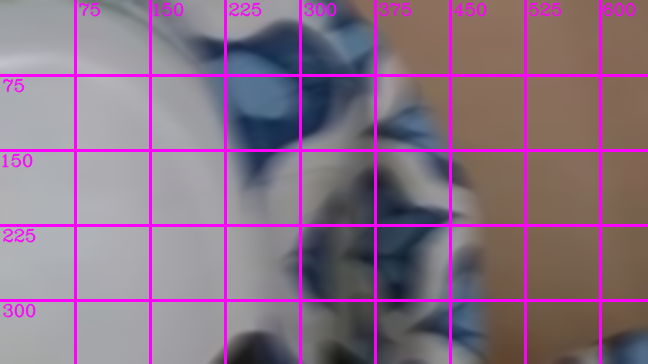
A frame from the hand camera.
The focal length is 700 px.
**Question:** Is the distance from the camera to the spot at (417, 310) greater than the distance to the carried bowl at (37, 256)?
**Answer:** nope

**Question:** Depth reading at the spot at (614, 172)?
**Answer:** 20.2cm

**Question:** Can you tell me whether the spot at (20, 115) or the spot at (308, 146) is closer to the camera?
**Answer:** the spot at (308, 146)

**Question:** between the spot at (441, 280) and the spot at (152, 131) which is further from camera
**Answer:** the spot at (152, 131)

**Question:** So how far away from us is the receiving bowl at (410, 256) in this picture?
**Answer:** 12.1cm

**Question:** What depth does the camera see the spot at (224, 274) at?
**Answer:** 13.1cm

